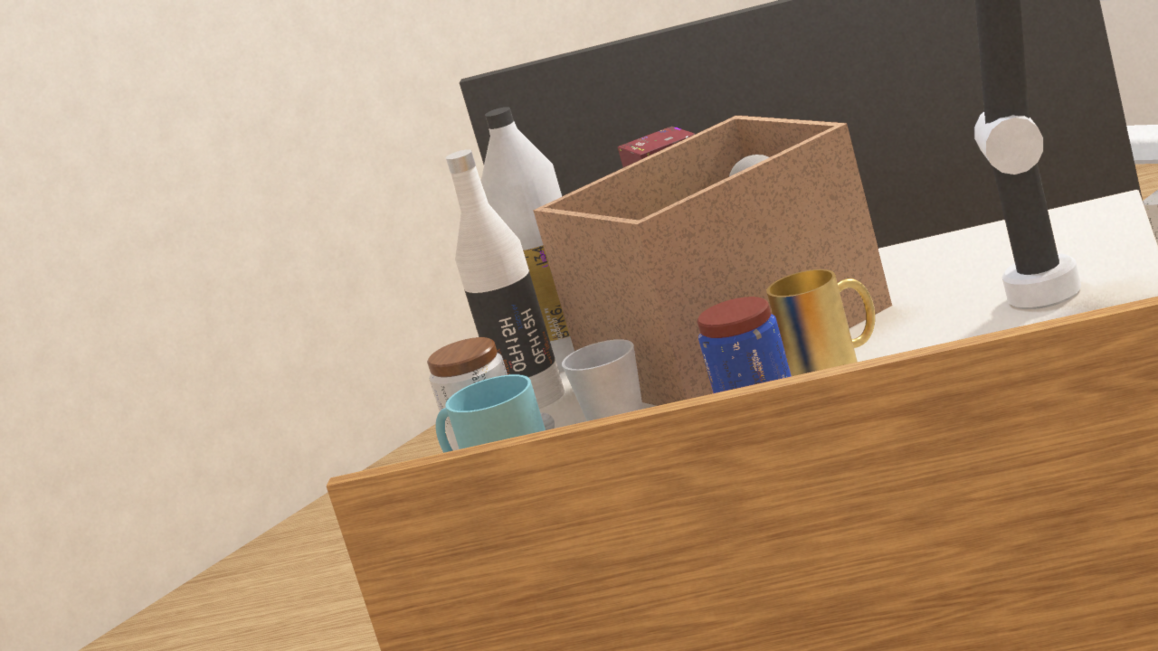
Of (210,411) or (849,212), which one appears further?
(210,411)

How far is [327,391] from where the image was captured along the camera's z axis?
554.0 centimetres

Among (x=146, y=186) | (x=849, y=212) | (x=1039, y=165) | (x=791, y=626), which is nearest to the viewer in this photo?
(x=791, y=626)

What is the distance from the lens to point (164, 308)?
522.1 centimetres

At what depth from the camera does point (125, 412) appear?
515.7cm

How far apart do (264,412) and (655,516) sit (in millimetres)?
3194

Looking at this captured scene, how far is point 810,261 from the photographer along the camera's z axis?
2.80 meters

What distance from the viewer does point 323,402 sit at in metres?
5.53

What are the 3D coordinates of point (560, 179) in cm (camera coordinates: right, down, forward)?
(-2.4, -19.0, 330.0)

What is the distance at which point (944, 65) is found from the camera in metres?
3.19

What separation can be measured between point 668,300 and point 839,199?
0.25 meters

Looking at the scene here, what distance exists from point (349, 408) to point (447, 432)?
9.449 feet

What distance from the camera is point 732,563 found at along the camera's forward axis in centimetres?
231.8

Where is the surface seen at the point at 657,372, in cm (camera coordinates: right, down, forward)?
(8.5, 5.1, 274.8)

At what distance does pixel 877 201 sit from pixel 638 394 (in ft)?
2.27

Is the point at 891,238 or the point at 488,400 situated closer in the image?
the point at 488,400

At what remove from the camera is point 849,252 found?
282.6cm
